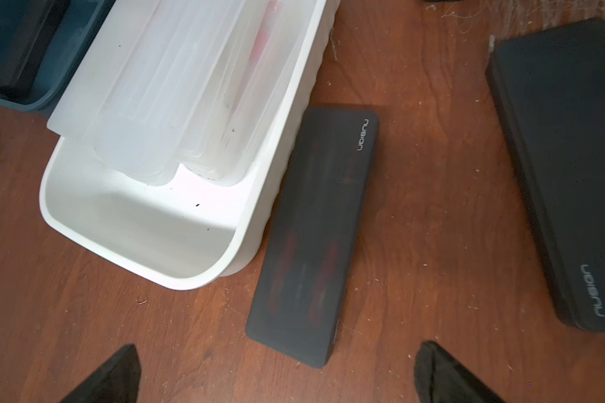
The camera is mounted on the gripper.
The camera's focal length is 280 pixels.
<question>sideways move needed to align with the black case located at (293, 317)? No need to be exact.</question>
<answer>Right 8 millimetres.</answer>
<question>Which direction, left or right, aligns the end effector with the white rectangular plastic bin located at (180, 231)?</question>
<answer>Left.</answer>
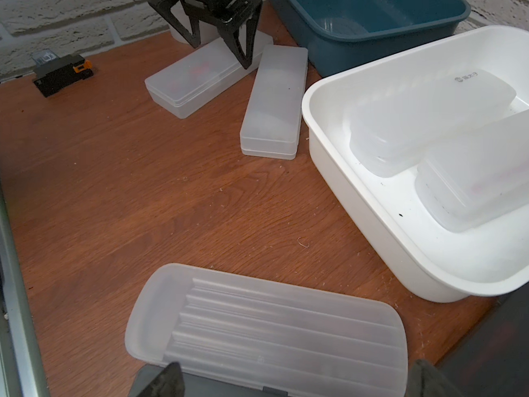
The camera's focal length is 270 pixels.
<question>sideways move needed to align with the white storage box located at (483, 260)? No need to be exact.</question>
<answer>Right 180 millimetres.</answer>
